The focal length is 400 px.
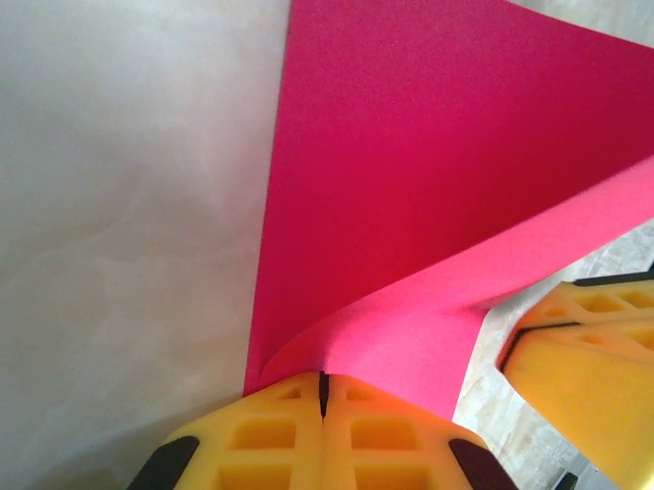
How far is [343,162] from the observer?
0.077 metres

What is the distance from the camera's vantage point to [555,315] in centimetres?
11.1

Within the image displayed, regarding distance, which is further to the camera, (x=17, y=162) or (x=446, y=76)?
(x=446, y=76)

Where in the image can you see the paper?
(439, 153)

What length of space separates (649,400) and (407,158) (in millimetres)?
72

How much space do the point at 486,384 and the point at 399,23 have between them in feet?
0.504

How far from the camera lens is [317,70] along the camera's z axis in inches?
2.64

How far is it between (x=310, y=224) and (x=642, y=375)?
0.255 ft

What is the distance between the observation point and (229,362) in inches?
2.98

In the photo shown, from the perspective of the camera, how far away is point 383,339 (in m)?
0.106

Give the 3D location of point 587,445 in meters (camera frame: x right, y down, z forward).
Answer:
(0.063, 0.046, 0.094)

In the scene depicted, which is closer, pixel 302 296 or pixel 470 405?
pixel 302 296

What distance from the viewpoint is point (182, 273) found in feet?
0.209

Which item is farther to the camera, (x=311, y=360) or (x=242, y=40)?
(x=311, y=360)

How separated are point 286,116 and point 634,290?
115 millimetres

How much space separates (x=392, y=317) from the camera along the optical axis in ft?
0.338

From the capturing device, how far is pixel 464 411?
16.6 cm

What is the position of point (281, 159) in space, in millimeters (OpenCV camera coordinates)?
(-7, -15, 69)
